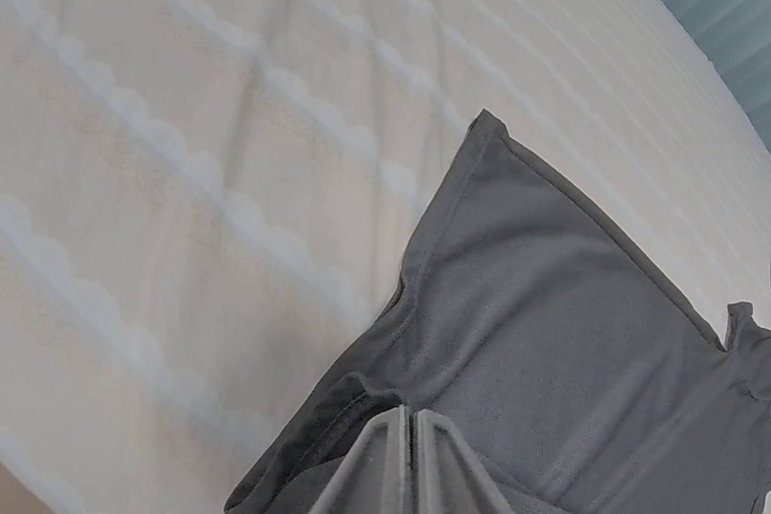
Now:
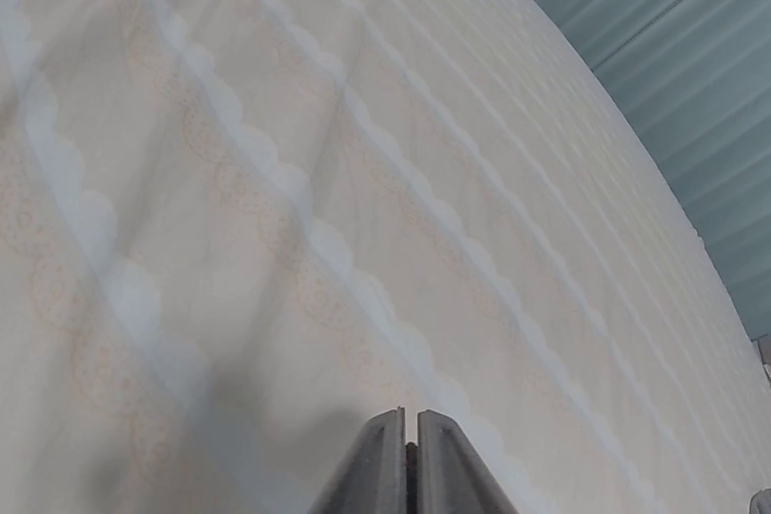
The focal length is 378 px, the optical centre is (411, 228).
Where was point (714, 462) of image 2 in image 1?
[725, 213]
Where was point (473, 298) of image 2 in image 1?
[526, 63]
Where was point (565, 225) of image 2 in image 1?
[575, 33]
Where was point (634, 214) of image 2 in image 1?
[634, 33]
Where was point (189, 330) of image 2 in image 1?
[413, 65]
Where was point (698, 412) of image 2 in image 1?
[704, 172]
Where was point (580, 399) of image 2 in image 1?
[601, 125]
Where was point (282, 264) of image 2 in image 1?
[437, 42]
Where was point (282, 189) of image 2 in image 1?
[424, 12]
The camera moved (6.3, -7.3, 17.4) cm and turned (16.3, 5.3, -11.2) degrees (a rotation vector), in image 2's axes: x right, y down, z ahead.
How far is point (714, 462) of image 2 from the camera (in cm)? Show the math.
Match in image 1: (725, 213)
Lens distortion: too large to triangulate
Depth by eye ≈ 33.5 cm
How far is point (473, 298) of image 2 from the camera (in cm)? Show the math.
Match in image 1: (526, 63)
Lens distortion: too large to triangulate
Depth by eye ≈ 19.9 cm
